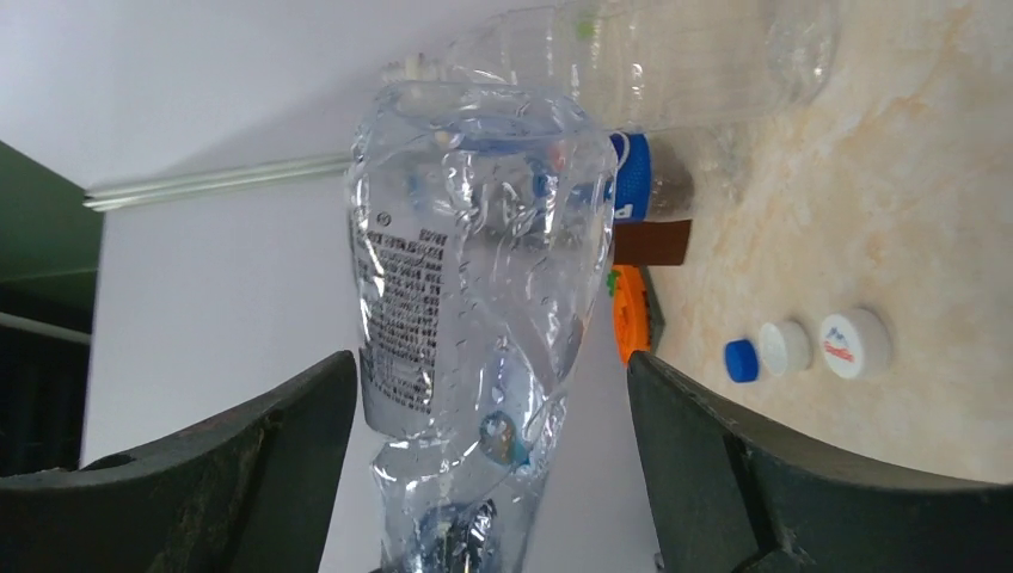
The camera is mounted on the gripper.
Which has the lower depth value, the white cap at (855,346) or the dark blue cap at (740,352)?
The white cap
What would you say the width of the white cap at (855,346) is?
Around 3 cm
